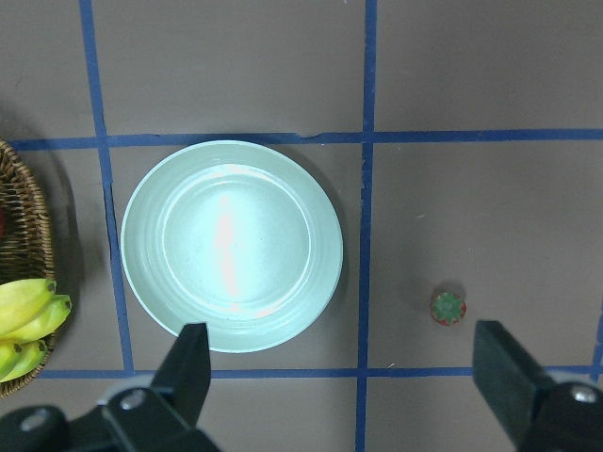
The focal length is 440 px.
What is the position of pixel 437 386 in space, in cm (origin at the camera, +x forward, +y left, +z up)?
(45.5, -13.3, -16.8)

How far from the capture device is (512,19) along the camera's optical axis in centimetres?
36.9

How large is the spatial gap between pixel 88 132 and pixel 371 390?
0.372 meters

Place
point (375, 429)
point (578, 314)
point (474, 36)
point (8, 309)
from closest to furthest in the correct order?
1. point (8, 309)
2. point (474, 36)
3. point (578, 314)
4. point (375, 429)

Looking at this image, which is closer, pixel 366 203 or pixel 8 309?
pixel 8 309

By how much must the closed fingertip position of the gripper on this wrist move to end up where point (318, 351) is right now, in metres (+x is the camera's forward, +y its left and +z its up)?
(0.287, 0.001, -0.090)

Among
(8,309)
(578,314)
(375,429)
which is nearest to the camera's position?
(8,309)

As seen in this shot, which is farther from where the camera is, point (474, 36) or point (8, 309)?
point (474, 36)

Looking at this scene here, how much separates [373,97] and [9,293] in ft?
1.095

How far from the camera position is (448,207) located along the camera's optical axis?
40.9cm

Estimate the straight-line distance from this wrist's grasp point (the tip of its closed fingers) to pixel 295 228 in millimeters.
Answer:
252

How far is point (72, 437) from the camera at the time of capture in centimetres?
9.5

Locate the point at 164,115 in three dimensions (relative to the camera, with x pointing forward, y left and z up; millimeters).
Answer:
(392, 129, 97)

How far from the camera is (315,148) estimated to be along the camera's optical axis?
0.397 m

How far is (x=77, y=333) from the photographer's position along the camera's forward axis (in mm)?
444

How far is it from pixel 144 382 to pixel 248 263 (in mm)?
175

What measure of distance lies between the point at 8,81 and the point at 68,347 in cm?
26.1

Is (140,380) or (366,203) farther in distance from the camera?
(140,380)

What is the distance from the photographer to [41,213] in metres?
0.377

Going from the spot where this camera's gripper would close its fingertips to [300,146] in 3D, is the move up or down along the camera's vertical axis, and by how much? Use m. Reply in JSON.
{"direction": "up", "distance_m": 0.109}

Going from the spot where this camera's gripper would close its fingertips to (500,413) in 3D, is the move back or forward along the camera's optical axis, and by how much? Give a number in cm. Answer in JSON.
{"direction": "back", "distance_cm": 3.5}

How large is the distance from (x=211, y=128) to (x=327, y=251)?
0.500 feet

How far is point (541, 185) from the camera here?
403mm

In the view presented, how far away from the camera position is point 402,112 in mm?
389

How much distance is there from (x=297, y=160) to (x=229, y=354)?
208 mm

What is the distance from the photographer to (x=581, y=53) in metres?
0.375

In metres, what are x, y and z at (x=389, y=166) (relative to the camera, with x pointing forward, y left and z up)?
(0.400, -0.073, 0.053)
